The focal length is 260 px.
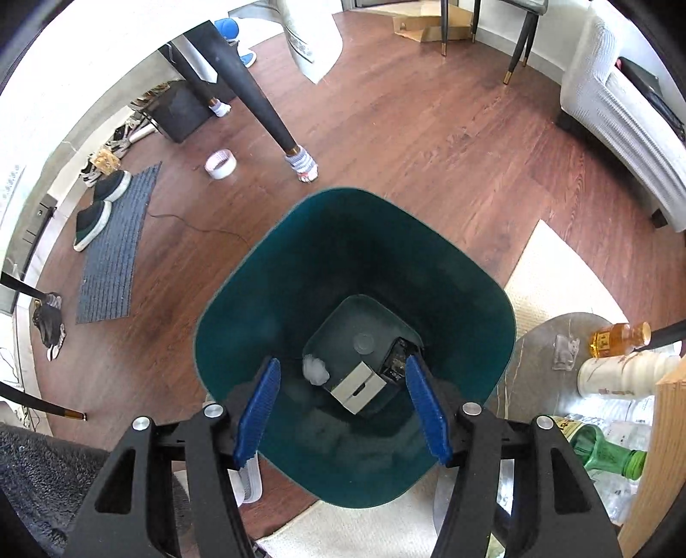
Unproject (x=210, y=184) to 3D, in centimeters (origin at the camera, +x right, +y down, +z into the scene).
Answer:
(-36.4, -29.2, 62.2)

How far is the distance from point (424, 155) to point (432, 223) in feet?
0.656

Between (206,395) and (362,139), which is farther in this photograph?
(362,139)

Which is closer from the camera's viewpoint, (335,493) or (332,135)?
(335,493)

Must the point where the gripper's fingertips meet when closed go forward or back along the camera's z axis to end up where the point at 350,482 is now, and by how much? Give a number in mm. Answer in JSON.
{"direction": "forward", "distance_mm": 52}

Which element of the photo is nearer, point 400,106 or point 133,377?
point 133,377

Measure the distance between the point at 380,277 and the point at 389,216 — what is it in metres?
0.162

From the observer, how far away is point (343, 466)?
21.3cm

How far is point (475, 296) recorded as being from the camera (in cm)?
21.3

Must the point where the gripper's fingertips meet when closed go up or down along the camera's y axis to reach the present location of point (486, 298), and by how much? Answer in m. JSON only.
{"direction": "up", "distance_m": 0.029}

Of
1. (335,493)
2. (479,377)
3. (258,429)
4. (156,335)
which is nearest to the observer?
(258,429)

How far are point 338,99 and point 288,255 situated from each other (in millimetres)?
687

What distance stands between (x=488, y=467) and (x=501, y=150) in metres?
0.764

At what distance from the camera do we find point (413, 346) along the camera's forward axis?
42.2 centimetres

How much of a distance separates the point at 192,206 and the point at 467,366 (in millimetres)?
720

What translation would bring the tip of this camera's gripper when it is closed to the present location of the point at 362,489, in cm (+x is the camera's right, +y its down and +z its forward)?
(1.5, 12.6, 4.1)

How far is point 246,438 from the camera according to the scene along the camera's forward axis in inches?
2.68

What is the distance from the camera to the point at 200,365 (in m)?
0.195

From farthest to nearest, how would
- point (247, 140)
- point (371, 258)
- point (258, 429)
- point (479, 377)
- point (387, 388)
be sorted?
point (247, 140) > point (387, 388) > point (371, 258) > point (479, 377) > point (258, 429)

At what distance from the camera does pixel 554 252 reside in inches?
17.85

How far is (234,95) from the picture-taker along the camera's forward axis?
0.730 m

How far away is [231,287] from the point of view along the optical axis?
215 millimetres

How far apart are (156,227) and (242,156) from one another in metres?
0.323

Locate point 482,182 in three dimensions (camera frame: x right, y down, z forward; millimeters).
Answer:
(333, -255, 524)

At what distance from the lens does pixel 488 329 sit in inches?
7.99

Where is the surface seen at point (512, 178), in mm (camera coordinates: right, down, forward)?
(429, -279, 518)

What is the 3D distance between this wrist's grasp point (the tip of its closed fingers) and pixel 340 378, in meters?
0.327
